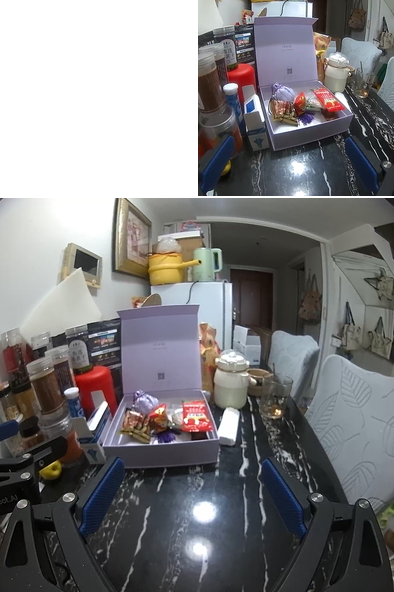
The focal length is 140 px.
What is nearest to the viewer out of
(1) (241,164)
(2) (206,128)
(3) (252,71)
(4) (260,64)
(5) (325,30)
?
(2) (206,128)

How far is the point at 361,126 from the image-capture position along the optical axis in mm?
388

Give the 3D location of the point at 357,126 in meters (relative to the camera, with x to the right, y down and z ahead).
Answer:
(0.194, 0.091, 0.387)

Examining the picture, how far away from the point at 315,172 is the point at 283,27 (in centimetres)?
46.4

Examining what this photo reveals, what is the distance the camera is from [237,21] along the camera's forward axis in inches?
32.08

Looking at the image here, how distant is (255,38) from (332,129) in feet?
1.237

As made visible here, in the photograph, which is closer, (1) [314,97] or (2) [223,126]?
(2) [223,126]

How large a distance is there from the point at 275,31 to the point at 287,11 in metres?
0.696

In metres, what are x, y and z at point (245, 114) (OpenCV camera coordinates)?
(-0.094, 0.032, 0.237)

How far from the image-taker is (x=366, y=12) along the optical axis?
166.5 cm

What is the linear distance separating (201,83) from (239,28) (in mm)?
283

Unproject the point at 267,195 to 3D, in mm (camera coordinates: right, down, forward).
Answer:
(-52, 191, 208)

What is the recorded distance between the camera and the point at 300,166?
27.3cm

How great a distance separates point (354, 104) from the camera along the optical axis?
1.624ft

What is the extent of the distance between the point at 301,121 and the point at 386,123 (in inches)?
12.13

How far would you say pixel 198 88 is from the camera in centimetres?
18.9

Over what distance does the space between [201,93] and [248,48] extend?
0.878 ft

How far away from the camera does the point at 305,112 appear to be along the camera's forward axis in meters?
0.430

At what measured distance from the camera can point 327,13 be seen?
3.302 metres

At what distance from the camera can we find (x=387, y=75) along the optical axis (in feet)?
1.799

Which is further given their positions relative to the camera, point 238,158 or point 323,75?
point 323,75

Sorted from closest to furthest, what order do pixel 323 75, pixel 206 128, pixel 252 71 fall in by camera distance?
1. pixel 206 128
2. pixel 252 71
3. pixel 323 75

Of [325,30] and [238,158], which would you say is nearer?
[238,158]
